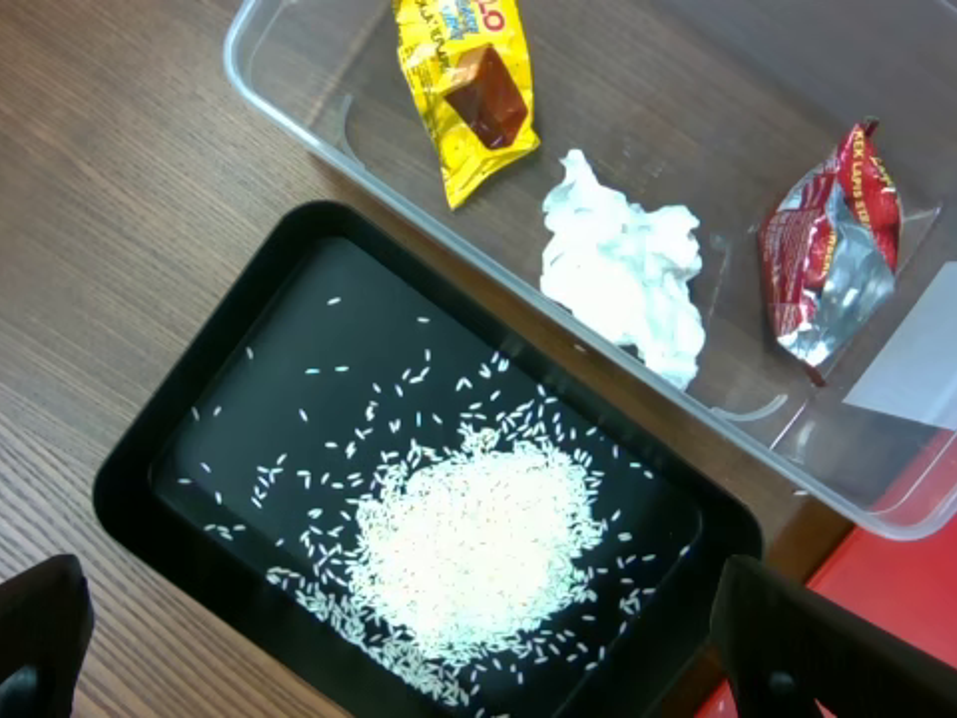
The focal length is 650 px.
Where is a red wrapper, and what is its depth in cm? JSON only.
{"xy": [830, 230], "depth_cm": 27.7}
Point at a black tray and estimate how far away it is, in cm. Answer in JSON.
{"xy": [214, 431], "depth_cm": 33.4}
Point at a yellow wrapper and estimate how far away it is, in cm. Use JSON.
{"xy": [449, 28], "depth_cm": 27.1}
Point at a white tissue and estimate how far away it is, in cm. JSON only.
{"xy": [621, 252], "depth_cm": 29.6}
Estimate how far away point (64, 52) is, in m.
0.33
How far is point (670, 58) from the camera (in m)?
0.33
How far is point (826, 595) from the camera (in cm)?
33.1
